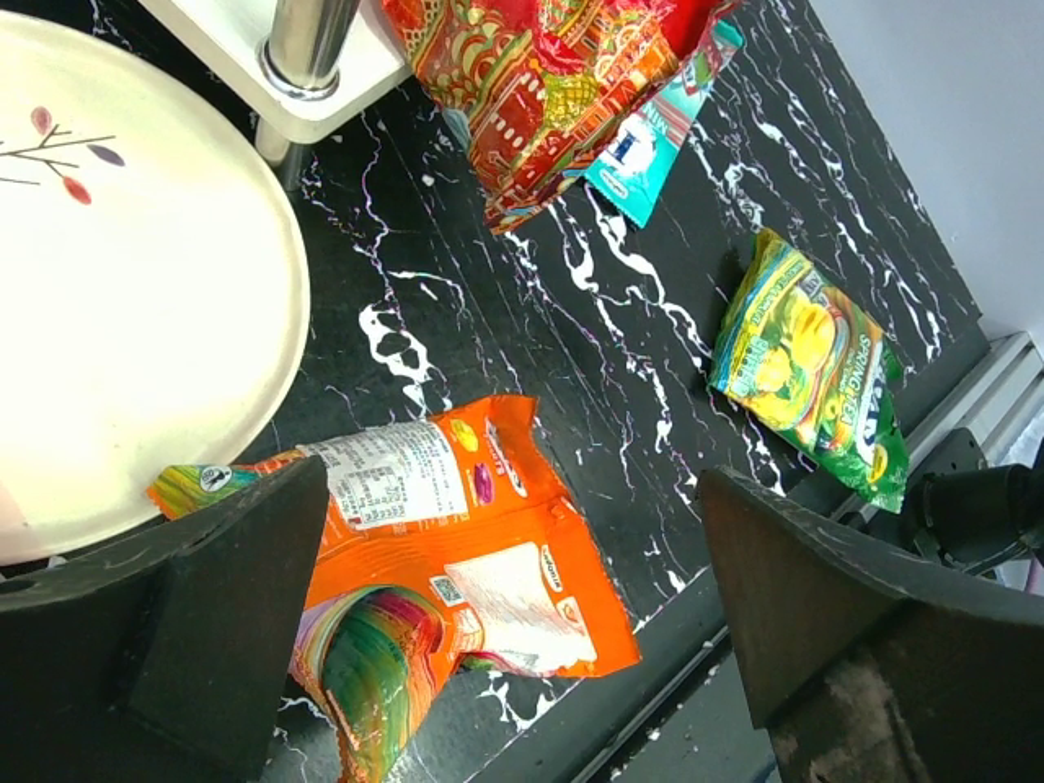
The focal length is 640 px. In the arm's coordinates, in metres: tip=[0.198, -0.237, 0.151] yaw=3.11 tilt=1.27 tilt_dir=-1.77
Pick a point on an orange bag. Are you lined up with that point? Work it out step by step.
Orange bag: pixel (459, 553)
Where the gripper would land if it went straight down: (394, 530)
Offset right in the picture: about 0.030 m
Offset up in the picture: about -0.004 m
Picture right, in the arm's axes = (cos(yaw), sin(yaw)) = (cos(3.11), sin(3.11)) = (-1.000, 0.032)
Picture up, in the arm's axes = (-sin(yaw), cos(yaw)) = (-0.032, -1.000)
Move = offset right * picture right + offset up * picture up = 0.030 * (-1.000, 0.032) + (-0.004) * (-0.032, -1.000) = (-0.030, 0.005) m
Goal = tip + move = (0.198, -0.237) + (-0.030, 0.005) = (0.168, -0.232) m
Distance to move = sqrt((-0.030)^2 + 0.005^2) = 0.030 m
Lined up (within 0.02 m)? 0.030 >= 0.02, so no
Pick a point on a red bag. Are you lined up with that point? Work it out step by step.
Red bag: pixel (534, 80)
Where the gripper would land if it went straight down: (394, 530)
Offset right in the picture: about 0.019 m
Offset up in the picture: about 0.158 m
Picture right, in the arm's axes = (cos(yaw), sin(yaw)) = (cos(3.11), sin(3.11)) = (-1.000, 0.032)
Picture up, in the arm's axes = (-sin(yaw), cos(yaw)) = (-0.032, -1.000)
Move = offset right * picture right + offset up * picture up = 0.019 * (-1.000, 0.032) + 0.158 * (-0.032, -1.000) = (-0.024, -0.157) m
Goal = tip + move = (0.198, -0.237) + (-0.024, -0.157) = (0.174, -0.394) m
Distance to move = sqrt((-0.024)^2 + (-0.157)^2) = 0.159 m
Lined up (within 0.02 m)? 0.159 >= 0.02, so no
